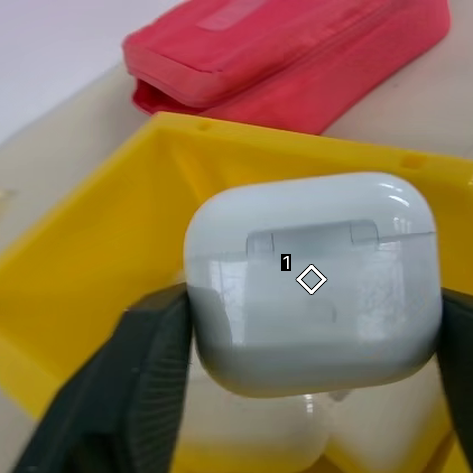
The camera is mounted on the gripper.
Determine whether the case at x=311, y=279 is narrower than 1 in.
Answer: No
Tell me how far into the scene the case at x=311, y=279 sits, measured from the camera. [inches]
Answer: Close to 3.4 in.
